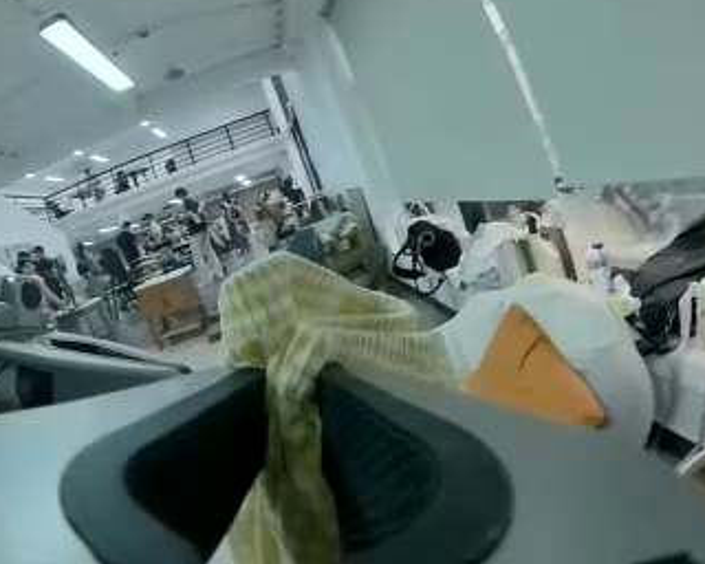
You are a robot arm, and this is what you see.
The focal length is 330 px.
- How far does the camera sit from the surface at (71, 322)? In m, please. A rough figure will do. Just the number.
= 3.2
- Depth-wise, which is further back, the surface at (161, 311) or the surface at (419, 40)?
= surface at (161, 311)
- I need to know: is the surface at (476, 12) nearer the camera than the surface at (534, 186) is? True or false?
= true
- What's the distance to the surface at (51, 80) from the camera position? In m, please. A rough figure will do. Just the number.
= 1.9
